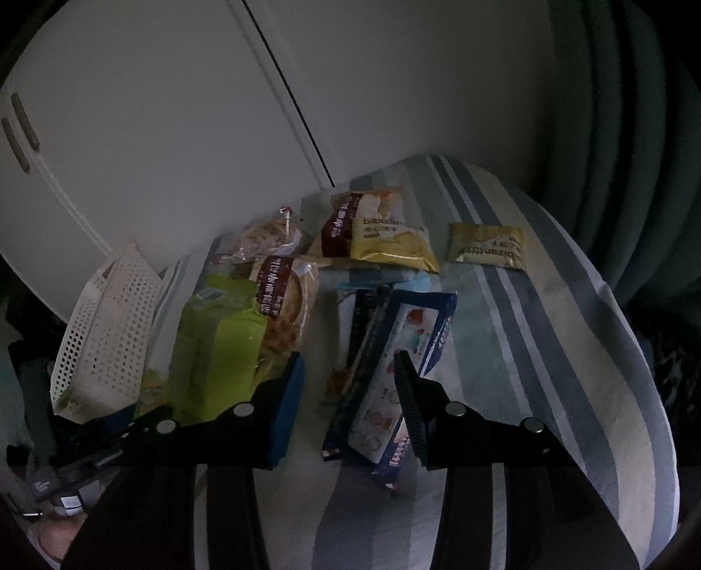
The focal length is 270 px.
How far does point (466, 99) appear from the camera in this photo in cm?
28.5

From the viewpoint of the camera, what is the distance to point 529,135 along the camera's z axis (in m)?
0.318

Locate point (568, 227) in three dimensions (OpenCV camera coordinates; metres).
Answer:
(0.329, -0.097, 0.301)

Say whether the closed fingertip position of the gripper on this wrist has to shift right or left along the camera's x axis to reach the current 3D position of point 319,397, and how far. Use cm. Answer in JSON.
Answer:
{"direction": "left", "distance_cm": 2.4}

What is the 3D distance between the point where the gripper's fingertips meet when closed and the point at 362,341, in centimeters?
4.7

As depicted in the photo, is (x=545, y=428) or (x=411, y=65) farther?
(x=411, y=65)

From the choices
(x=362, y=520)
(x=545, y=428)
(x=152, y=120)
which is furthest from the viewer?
(x=152, y=120)

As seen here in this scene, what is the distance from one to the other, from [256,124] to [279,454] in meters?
0.360

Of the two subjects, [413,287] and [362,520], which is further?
[413,287]

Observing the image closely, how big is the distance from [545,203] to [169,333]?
579 millimetres

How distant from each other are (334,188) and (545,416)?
0.362 meters

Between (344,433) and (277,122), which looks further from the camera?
(277,122)

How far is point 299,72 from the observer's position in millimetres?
243

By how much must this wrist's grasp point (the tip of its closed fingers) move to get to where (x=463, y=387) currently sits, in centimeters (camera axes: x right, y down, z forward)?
(7.1, 2.5, 2.6)

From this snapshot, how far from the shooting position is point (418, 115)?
305 mm

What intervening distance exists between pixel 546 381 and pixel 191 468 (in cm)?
18.2

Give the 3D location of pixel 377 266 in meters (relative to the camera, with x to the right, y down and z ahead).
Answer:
(0.022, -0.022, 0.228)

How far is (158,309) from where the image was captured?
1.119 feet

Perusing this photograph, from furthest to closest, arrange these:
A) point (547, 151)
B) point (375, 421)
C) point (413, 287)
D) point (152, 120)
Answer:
point (547, 151) > point (152, 120) > point (413, 287) > point (375, 421)

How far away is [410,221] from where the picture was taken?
27.1cm

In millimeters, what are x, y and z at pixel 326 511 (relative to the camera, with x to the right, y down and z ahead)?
(-14, 125, 116)

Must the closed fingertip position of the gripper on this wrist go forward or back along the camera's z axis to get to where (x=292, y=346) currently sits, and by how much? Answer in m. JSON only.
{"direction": "forward", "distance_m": 0.082}

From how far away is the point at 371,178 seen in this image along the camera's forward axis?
34.9 cm

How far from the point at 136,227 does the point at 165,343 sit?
9.07 inches

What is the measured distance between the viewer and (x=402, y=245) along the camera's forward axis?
216 millimetres

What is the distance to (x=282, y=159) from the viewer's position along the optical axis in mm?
336

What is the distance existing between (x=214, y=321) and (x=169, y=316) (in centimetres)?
21.4
